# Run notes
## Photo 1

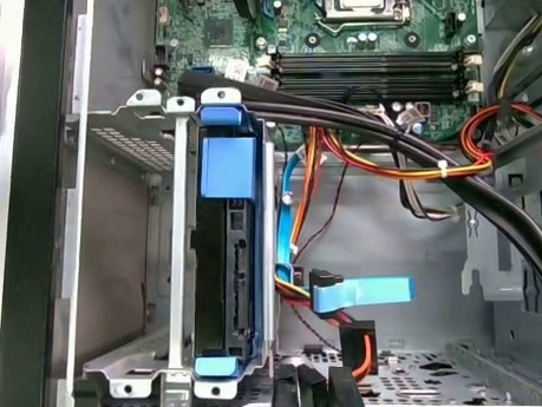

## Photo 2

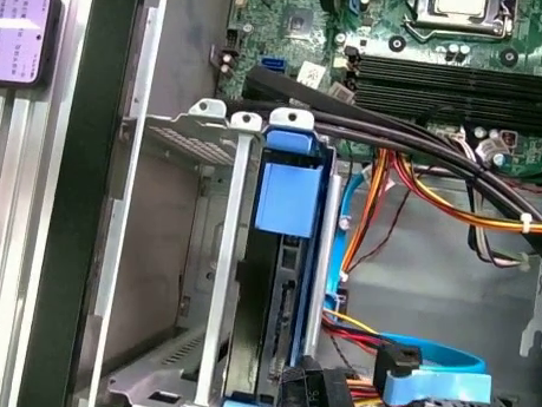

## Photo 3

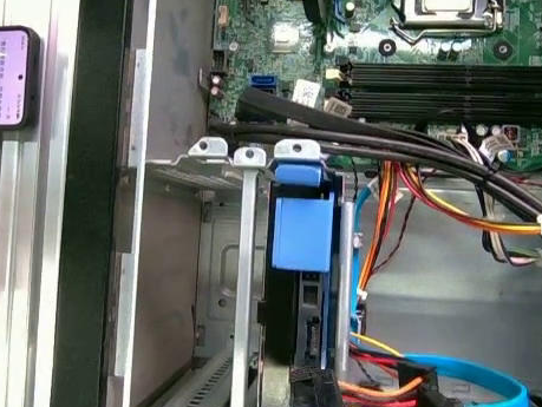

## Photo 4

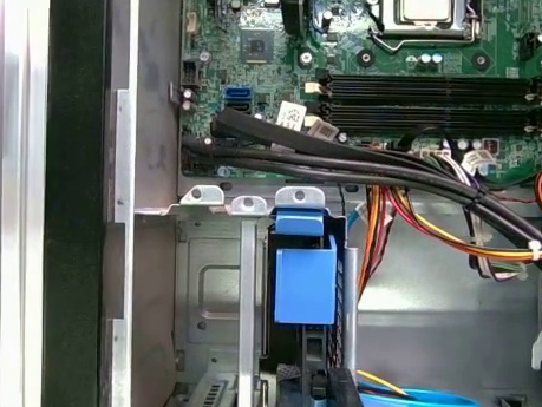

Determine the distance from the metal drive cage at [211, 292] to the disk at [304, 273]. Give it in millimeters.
168
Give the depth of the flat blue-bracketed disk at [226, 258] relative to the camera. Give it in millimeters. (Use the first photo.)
199
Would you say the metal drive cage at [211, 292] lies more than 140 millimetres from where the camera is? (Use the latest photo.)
yes
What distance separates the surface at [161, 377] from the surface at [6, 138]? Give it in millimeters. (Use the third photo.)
237
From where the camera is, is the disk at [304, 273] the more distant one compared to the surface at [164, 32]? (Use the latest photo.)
no
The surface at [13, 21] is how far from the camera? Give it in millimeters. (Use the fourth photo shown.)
331
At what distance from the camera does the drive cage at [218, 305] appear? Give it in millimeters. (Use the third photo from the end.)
183
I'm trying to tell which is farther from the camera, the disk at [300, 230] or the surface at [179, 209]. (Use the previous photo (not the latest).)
surface at [179, 209]
